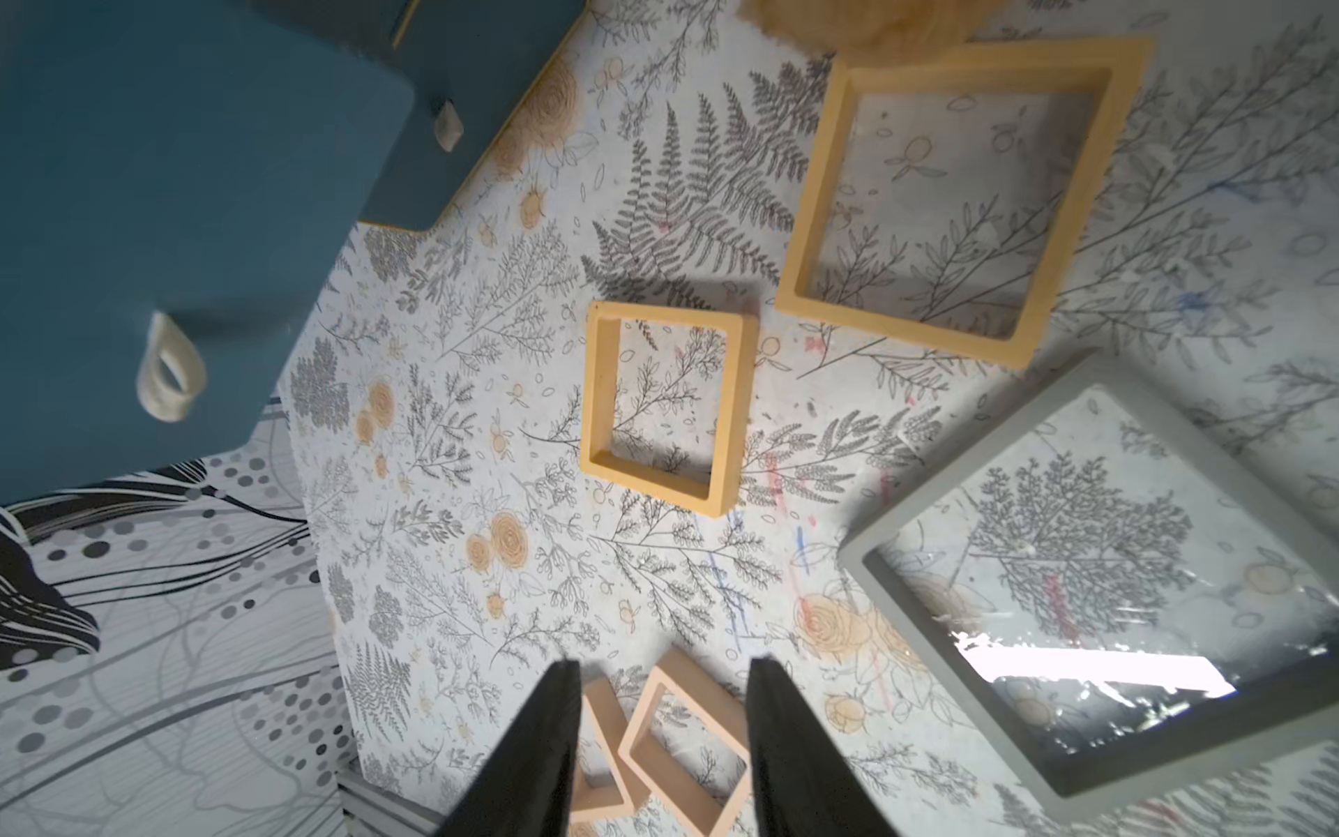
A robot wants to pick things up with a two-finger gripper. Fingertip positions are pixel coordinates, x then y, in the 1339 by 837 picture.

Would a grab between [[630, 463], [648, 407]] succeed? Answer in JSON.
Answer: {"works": false, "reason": "too_narrow"}

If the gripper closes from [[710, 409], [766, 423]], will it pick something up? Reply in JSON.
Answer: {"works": true}

